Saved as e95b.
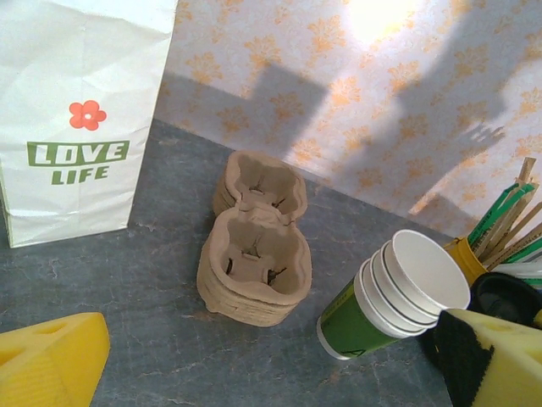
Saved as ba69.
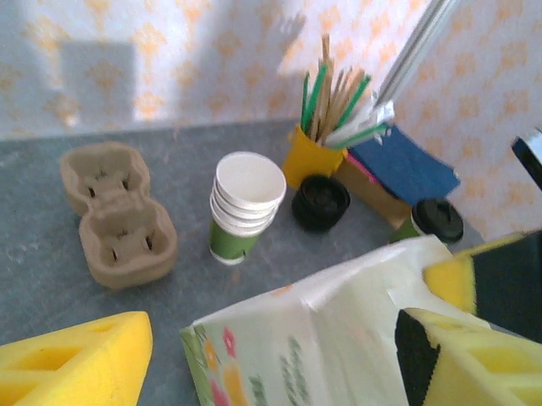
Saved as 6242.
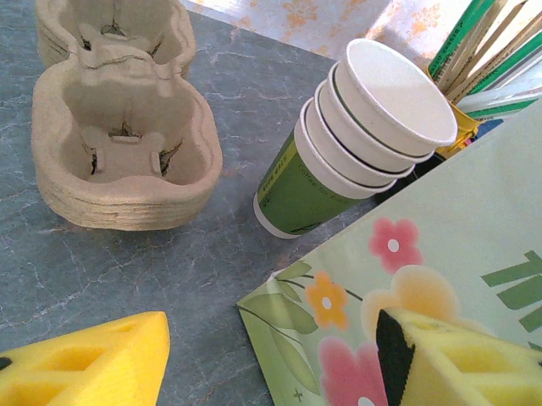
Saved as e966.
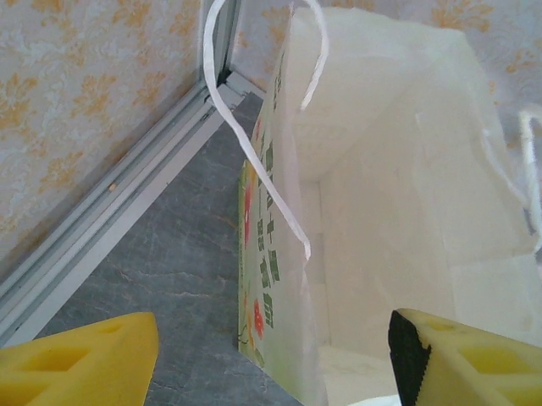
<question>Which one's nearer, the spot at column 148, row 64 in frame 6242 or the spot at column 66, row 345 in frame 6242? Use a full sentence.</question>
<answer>Comparing the spot at column 148, row 64 in frame 6242 and the spot at column 66, row 345 in frame 6242, the smaller distance from the camera belongs to the spot at column 66, row 345 in frame 6242.</answer>
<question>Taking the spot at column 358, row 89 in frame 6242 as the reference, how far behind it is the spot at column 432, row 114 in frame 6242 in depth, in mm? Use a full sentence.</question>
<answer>From the viewpoint, the spot at column 432, row 114 in frame 6242 is farther than the spot at column 358, row 89 in frame 6242 by approximately 36 mm.</answer>
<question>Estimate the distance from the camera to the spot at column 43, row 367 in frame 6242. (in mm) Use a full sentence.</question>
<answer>Measured from the camera, the spot at column 43, row 367 in frame 6242 is 65 mm away.</answer>
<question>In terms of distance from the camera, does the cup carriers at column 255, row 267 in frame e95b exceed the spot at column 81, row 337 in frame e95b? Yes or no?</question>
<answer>Yes.</answer>
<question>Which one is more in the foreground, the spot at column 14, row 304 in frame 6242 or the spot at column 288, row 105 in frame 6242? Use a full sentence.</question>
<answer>Looking at the spot at column 14, row 304 in frame 6242 and the spot at column 288, row 105 in frame 6242, the camera sits closer to the spot at column 14, row 304 in frame 6242.</answer>
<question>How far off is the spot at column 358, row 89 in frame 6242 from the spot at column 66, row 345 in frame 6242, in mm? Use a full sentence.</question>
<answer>Measured point to point, the spot at column 66, row 345 in frame 6242 and the spot at column 358, row 89 in frame 6242 are 173 mm apart.</answer>
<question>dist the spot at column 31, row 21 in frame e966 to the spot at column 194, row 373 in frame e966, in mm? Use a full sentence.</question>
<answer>The spot at column 194, row 373 in frame e966 lies at a distance from the spot at column 31, row 21 in frame e966 of about 340 mm.</answer>
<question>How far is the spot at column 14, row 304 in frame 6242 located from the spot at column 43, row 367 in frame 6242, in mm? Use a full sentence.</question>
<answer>The distance of the spot at column 14, row 304 in frame 6242 from the spot at column 43, row 367 in frame 6242 is about 169 mm.</answer>
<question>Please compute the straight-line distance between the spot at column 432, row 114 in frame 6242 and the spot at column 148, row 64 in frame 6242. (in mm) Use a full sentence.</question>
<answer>The spot at column 148, row 64 in frame 6242 lies at a distance from the spot at column 432, row 114 in frame 6242 of about 195 mm.</answer>
